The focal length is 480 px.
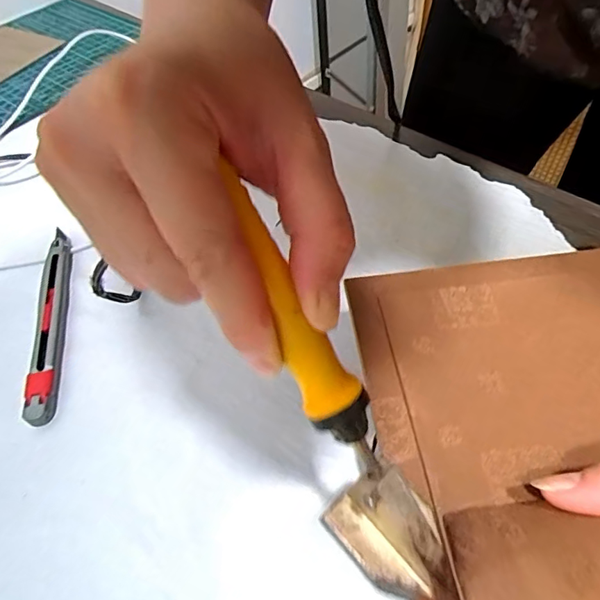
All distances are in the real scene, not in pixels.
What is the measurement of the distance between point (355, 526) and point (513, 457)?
75 millimetres

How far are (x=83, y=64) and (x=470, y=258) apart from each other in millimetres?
472

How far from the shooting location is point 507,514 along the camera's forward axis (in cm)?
17.0

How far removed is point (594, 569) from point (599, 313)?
0.446 ft

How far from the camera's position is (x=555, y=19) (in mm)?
375

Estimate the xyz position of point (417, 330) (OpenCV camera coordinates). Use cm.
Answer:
(5.8, 1.5, 23.7)

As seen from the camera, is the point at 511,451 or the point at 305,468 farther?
the point at 305,468

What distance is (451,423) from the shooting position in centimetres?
21.0

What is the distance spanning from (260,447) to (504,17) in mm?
396

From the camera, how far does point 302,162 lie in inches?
5.75

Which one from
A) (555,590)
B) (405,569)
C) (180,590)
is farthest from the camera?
(180,590)

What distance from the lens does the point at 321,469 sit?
0.247 m

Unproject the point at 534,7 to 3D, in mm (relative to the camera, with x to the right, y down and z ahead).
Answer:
(188, -234, 385)

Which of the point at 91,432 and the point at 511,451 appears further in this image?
the point at 91,432

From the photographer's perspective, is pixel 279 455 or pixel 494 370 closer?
pixel 494 370

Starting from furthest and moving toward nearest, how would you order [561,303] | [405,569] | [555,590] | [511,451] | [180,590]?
[561,303] → [180,590] → [511,451] → [405,569] → [555,590]

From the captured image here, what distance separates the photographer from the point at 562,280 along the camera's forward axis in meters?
0.254

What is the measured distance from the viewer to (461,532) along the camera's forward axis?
174 millimetres

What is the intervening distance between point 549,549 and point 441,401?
7.4 centimetres

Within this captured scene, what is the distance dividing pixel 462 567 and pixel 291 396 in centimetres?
12.3

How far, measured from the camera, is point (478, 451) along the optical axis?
20.3 centimetres

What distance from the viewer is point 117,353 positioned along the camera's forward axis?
0.301 metres

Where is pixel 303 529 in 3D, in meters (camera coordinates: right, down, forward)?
(0.002, 0.111, 0.233)
